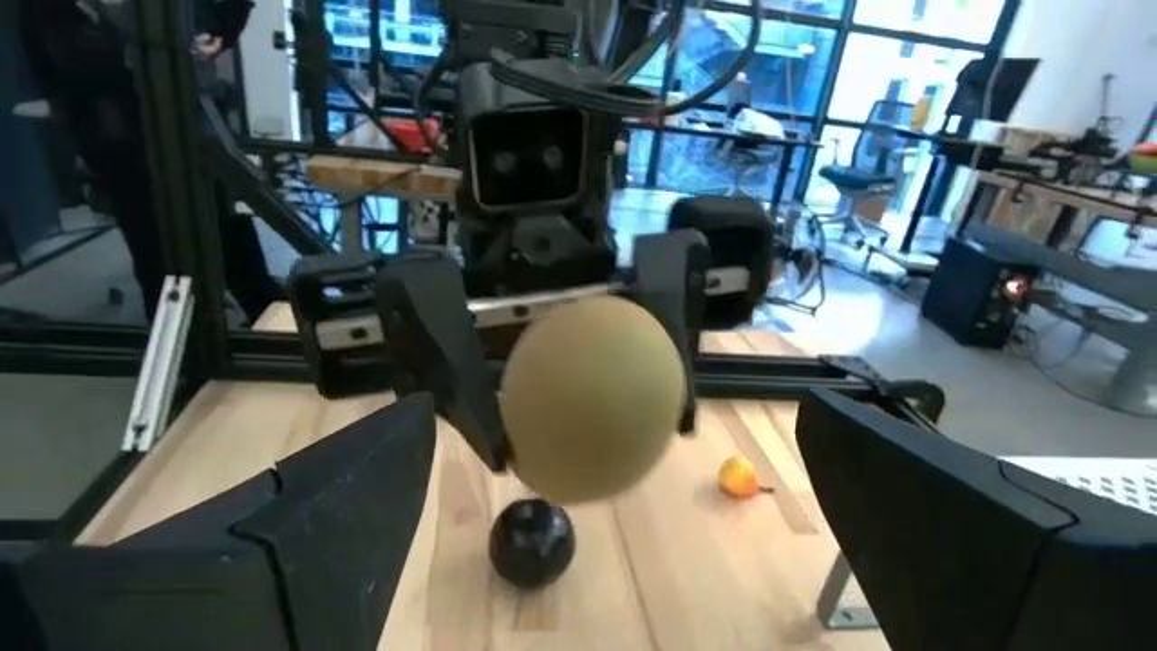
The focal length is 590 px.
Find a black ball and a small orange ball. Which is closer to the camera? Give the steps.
Black ball: pixel (532, 532), depth ≈ 38.5 cm
Small orange ball: pixel (742, 487), depth ≈ 50.0 cm
Compare the depths: 38.5 < 50.0
Closer: black ball
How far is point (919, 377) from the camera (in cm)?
269.3
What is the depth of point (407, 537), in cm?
9.4
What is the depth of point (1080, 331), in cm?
298.7
